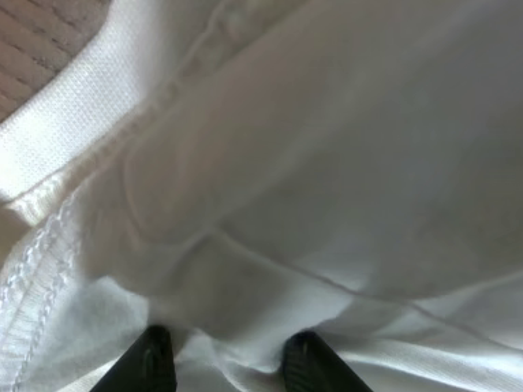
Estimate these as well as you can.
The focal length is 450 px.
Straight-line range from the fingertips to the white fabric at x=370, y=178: 0.052 m.
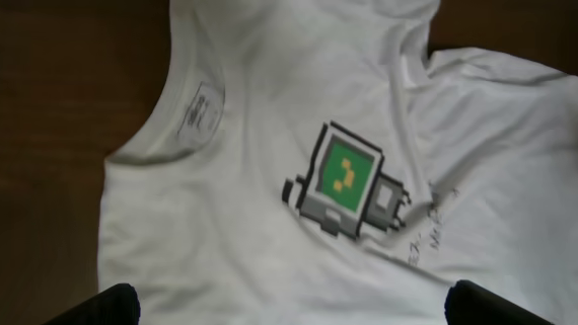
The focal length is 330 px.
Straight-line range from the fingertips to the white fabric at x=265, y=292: 0.243 m.
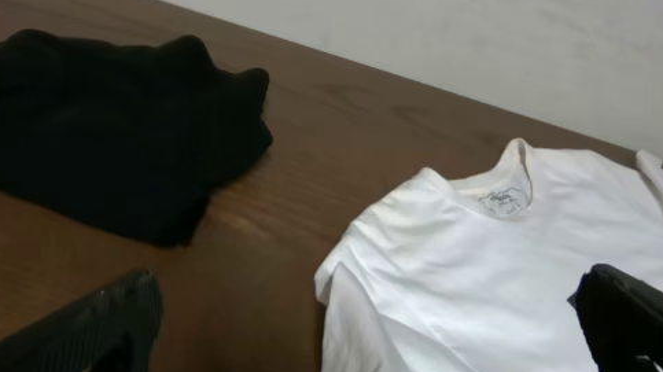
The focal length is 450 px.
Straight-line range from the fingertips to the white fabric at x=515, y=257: 0.304 m.
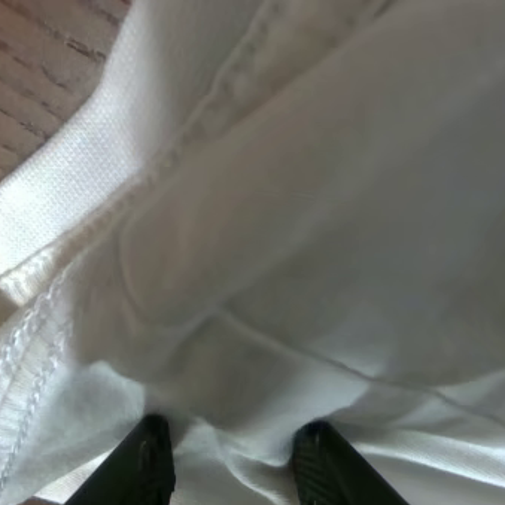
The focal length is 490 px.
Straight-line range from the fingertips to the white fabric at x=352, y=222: 0.055 m.
